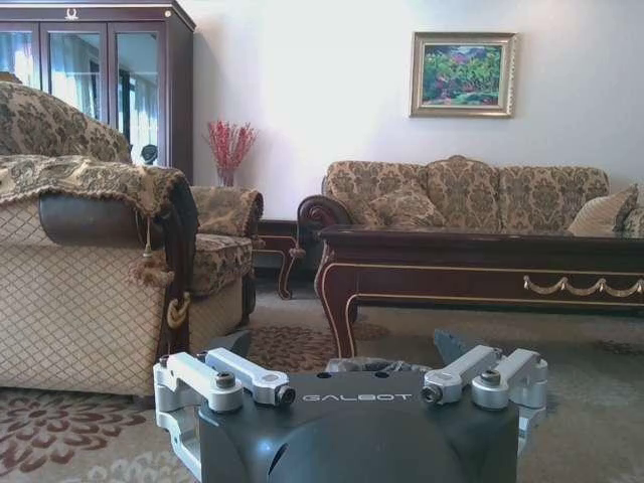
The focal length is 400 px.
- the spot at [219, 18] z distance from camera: 123.3 in.
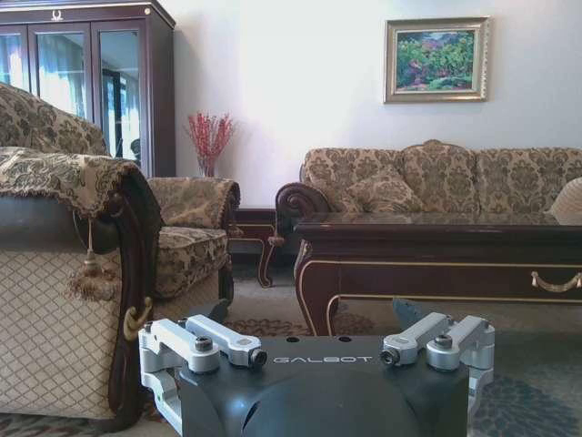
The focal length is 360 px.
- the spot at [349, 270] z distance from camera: 37.4 in.
